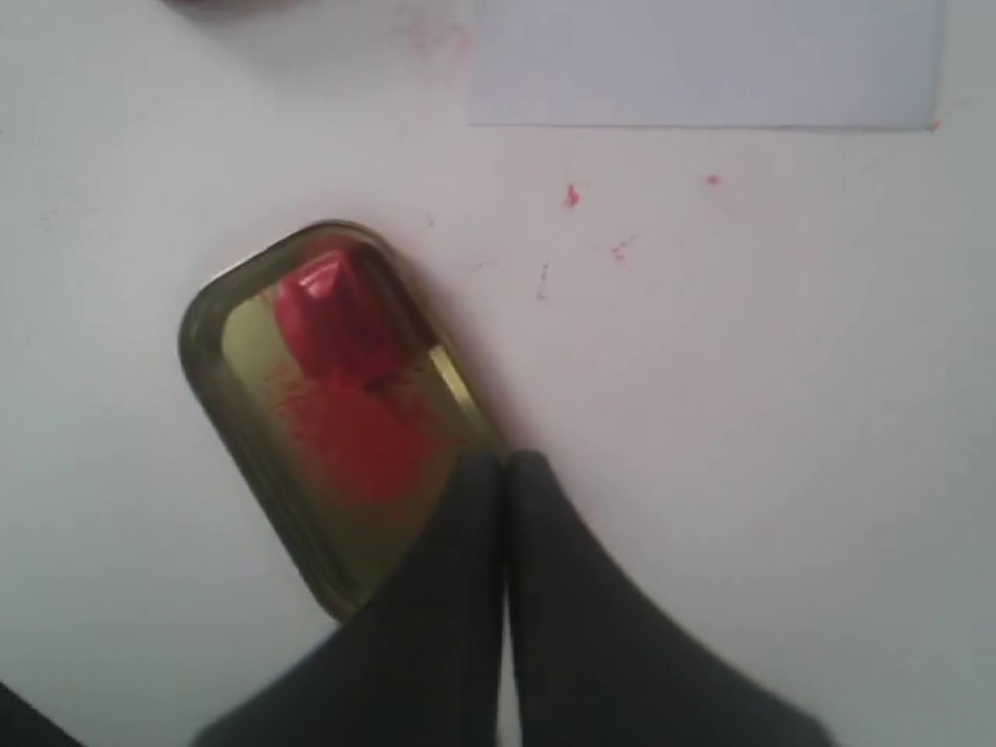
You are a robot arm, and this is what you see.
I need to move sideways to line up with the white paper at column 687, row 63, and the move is 2.5 inches right.
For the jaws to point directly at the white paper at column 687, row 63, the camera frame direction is up.
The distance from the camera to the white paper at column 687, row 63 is 9.9 inches.
